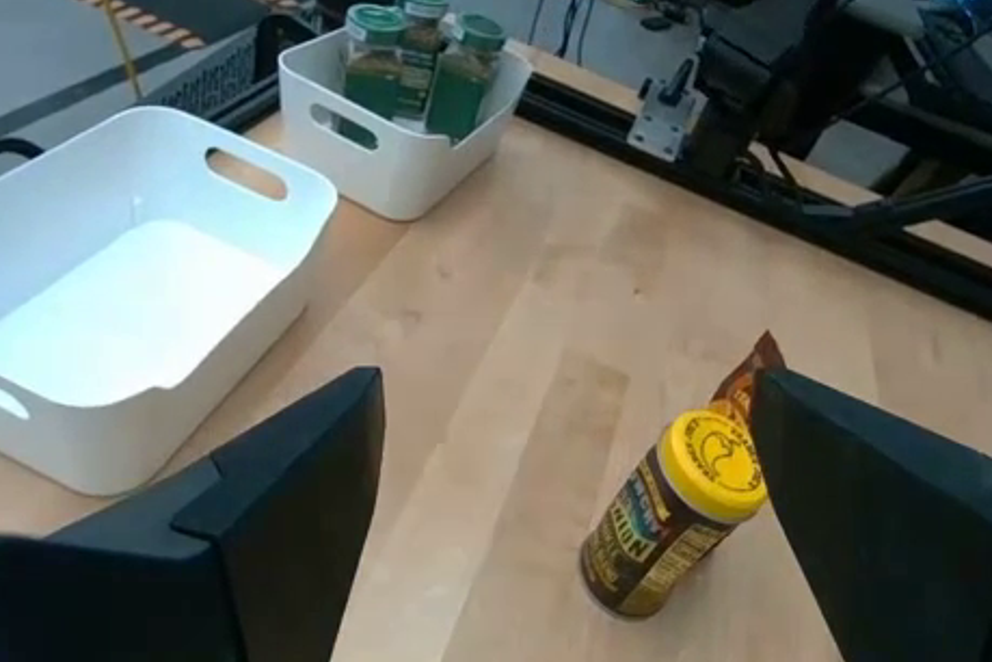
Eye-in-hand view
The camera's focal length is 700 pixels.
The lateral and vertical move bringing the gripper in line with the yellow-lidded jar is 6.8 cm to the right and 12.1 cm down.
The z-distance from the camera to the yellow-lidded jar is 28.3 cm.
